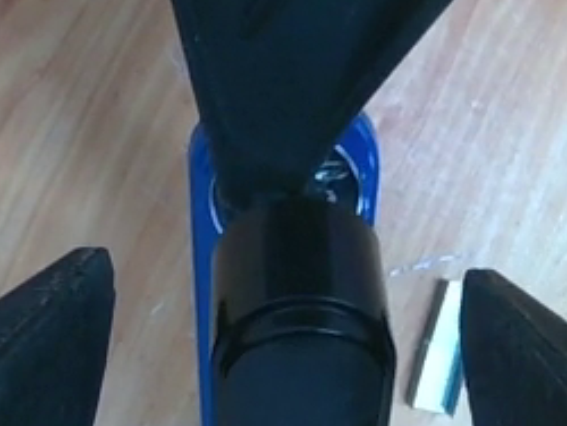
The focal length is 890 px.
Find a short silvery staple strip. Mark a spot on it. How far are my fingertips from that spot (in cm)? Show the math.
Where the fingertips would meet: at (281, 279), depth: about 14.9 cm
Short silvery staple strip: at (434, 341), depth: about 25.0 cm
Ahead = object depth - fingertip depth = 25.0 - 14.9 = 10.1 cm
Right of the fingertips: about 4.2 cm
Down from the fingertips: about 3.0 cm
Total distance = sqrt(ahead^2 + right^2 + down^2) = sqrt(10.1^2 + 4.2^2 + 3.0^2) = 11.3 cm
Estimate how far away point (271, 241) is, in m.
0.138
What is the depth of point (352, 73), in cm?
14.3
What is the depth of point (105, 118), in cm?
23.3
